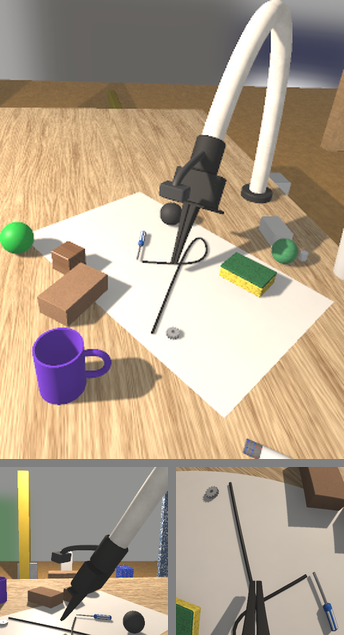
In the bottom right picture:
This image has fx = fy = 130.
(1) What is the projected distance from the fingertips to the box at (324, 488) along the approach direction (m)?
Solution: 0.054
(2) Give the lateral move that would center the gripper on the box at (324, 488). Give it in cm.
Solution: right: 10.0
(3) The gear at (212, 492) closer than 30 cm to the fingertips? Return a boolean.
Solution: True
